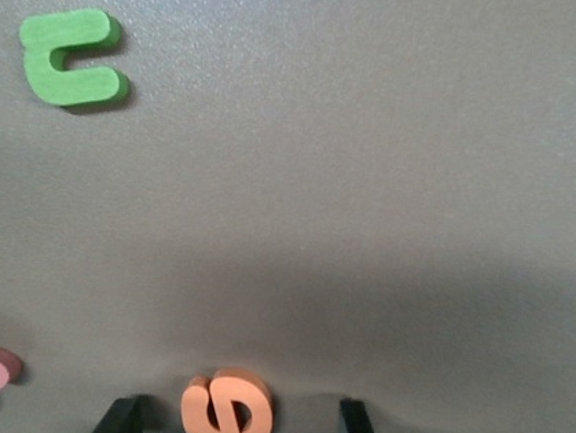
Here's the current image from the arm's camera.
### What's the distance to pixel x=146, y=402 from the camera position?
About 155mm

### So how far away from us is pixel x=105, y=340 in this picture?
About 153mm

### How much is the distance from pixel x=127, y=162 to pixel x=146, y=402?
About 71mm

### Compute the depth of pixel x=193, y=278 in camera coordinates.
About 151mm

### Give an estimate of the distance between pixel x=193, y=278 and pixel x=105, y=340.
About 32mm

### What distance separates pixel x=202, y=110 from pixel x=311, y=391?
About 86mm

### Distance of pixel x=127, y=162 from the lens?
About 148mm

